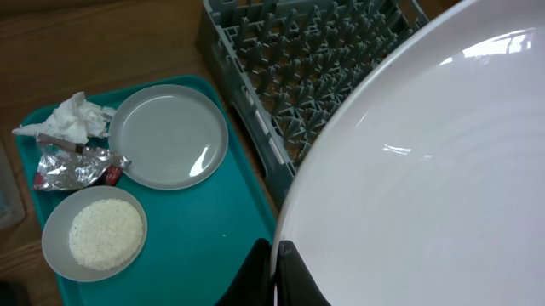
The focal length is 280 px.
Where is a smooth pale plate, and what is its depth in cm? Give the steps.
Location: (169, 136)
Edges: (110, 137), (227, 137)
Size in the image = 227 - 110 = 117 px
Real size ≈ 18.5 cm
Depth = focal length × real size / size in the image = 280 × 18.5 / 117 = 44.3 cm
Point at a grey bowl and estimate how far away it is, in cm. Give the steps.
Location: (55, 246)
Edges: (80, 191), (108, 277)
Size in the image = √((108 - 80)² + (277 - 191)²) = 90 px
Real size ≈ 12.2 cm
Depth = focal length × real size / size in the image = 280 × 12.2 / 90 = 38.0 cm
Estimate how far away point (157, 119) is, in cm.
47.3
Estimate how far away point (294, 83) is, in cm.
58.2
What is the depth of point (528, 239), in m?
0.139
